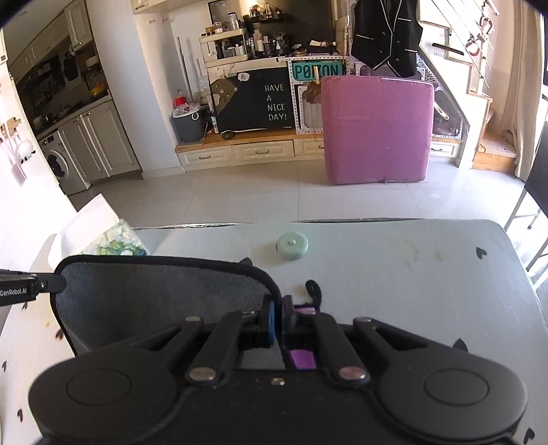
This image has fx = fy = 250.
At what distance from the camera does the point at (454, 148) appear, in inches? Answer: 65.7 in
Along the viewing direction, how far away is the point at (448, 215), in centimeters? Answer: 141.0 cm
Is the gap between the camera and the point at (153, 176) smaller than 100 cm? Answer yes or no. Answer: no
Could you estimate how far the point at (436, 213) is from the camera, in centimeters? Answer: 143.0 cm
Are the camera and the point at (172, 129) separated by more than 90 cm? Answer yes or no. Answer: yes
